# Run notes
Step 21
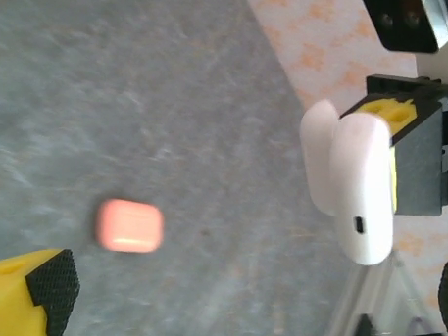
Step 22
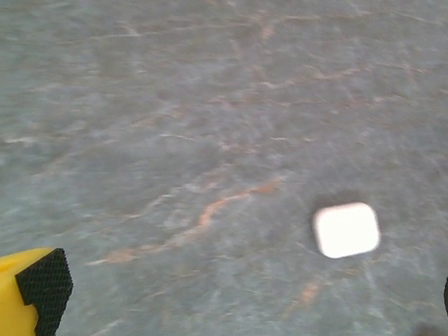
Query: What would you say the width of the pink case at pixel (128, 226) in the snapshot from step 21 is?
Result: roughly 6.2cm
